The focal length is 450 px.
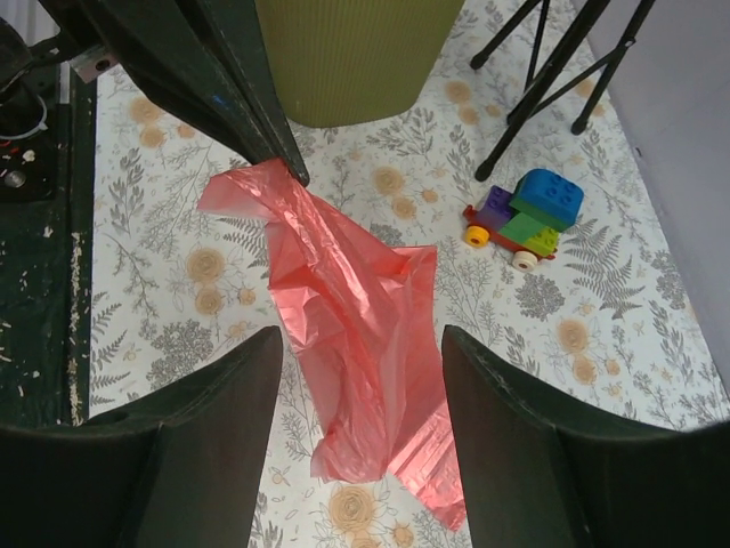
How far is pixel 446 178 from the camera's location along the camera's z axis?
0.570m

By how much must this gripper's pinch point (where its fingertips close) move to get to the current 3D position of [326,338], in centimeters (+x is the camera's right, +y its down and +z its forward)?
(-1.5, 0.6, 4.3)

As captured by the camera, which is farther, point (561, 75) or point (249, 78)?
point (561, 75)

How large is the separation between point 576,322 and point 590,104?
28.2 centimetres

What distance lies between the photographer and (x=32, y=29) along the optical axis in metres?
0.549

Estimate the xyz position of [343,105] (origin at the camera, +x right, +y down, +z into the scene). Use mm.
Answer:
(-26, -206, 531)

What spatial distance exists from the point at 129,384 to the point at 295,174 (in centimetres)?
35.4

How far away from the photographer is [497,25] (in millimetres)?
676

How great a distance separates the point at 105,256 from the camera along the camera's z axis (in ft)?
1.542

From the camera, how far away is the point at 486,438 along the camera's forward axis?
3.79 inches

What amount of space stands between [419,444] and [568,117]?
1.637 feet

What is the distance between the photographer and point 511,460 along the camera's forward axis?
0.263 feet

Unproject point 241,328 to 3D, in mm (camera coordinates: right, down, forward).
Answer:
(-130, 51, 468)

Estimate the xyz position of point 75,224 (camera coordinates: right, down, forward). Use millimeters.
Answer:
(-314, -59, 481)

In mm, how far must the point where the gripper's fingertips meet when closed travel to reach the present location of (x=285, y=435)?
331

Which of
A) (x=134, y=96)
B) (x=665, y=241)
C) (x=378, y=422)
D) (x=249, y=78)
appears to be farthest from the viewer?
(x=665, y=241)

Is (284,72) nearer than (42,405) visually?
No

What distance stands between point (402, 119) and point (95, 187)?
0.377 m

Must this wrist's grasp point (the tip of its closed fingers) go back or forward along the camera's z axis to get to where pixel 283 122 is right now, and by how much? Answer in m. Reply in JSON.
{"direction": "forward", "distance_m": 0.022}

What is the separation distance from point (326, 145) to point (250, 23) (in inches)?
16.40

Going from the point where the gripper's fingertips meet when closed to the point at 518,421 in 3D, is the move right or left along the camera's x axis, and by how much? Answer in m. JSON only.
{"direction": "right", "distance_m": 0.028}

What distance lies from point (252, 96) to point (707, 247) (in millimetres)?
614

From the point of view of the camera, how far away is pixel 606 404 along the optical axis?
19.86 inches

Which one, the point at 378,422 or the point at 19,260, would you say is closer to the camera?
the point at 378,422

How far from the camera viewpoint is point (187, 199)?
0.505 meters

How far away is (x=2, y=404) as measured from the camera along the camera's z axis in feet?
1.355

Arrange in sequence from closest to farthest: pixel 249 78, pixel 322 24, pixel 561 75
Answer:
pixel 249 78, pixel 322 24, pixel 561 75
